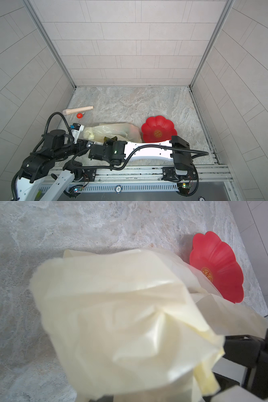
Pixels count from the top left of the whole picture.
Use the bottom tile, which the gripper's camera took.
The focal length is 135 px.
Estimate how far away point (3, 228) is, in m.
0.244
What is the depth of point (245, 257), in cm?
63.0
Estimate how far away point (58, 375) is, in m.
0.235
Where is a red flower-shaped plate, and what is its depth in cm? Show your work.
Pixel: (216, 269)
Opposite edges: (193, 238), (243, 288)
Span in the image = √((243 − 193)² + (288 − 238)²) = 71 px
Physical span ≈ 24.9 cm
Distance from the camera = focal length × physical span / span in the image = 135 × 24.9 / 71 = 47.3 cm
